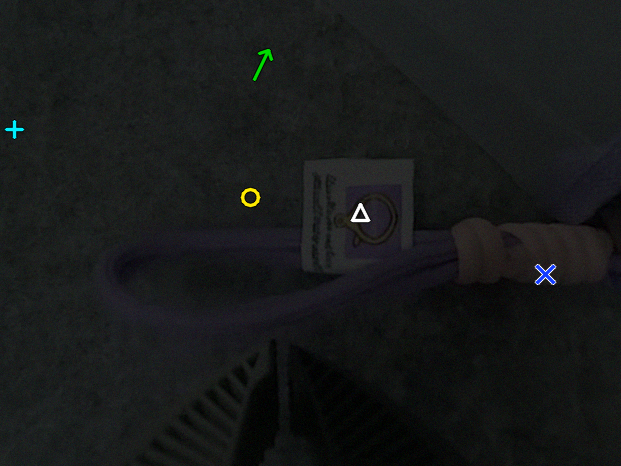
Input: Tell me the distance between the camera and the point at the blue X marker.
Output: 5.7 inches
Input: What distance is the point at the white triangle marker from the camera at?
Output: 6.1 inches
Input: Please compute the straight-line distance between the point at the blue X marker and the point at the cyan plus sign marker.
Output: 6.1 inches
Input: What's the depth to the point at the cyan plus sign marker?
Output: 7.0 inches
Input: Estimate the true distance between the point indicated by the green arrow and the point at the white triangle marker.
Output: 2.5 inches
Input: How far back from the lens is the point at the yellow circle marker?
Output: 6.6 inches
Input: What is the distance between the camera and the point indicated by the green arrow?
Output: 7.1 inches
